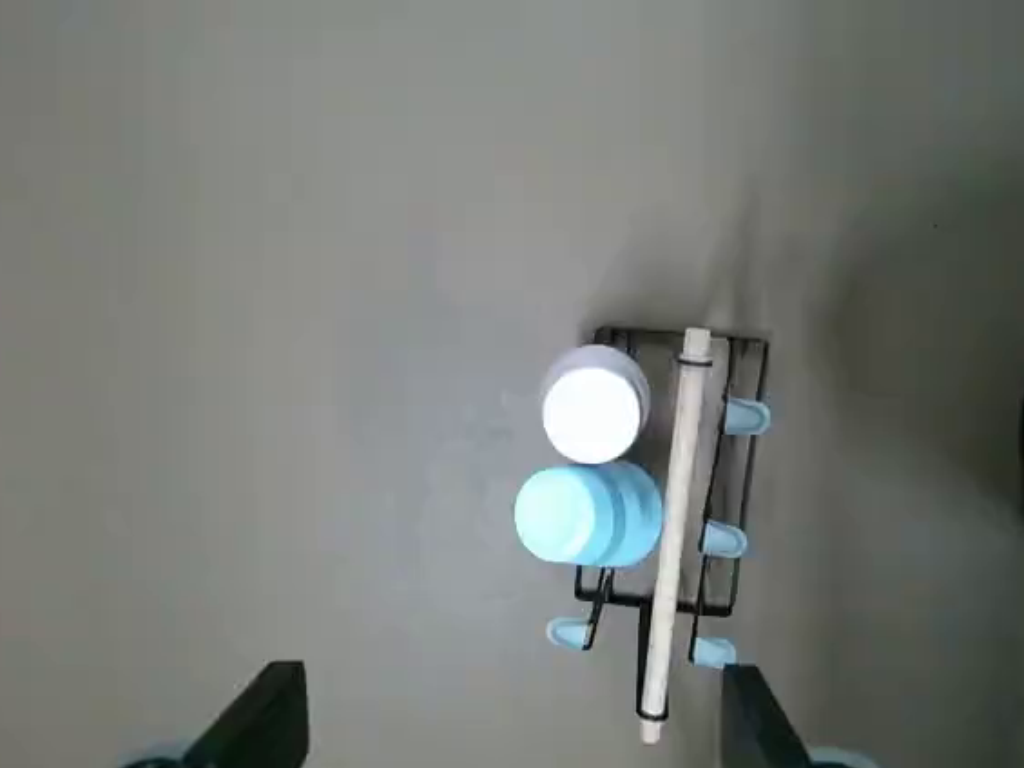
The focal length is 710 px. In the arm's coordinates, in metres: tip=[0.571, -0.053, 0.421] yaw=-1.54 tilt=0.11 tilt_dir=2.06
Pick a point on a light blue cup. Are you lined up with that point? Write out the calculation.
Light blue cup: at (579, 515)
Where the gripper would land: (592, 456)
Offset right in the image ≈ -0.008 m
Offset up in the image ≈ -0.036 m
Image right, in the arm's axes = (cos(yaw), sin(yaw)) = (cos(-1.54), sin(-1.54)) = (0.031, -1.000)
Image up, in the arm's axes = (-sin(yaw), cos(yaw)) = (1.000, 0.031)
Move = offset right · image right + offset up · image up = -0.008 · (0.031, -1.000) + (-0.036) · (1.000, 0.031) = (-0.036, 0.007) m
New position = tip + move = (0.571, -0.053) + (-0.036, 0.007) = (0.535, -0.046) m
Distance to move = √((-0.036)² + 0.007²) = 0.037 m
Lined up (within 0.02 m)? 0.037 ≥ 0.02, so no
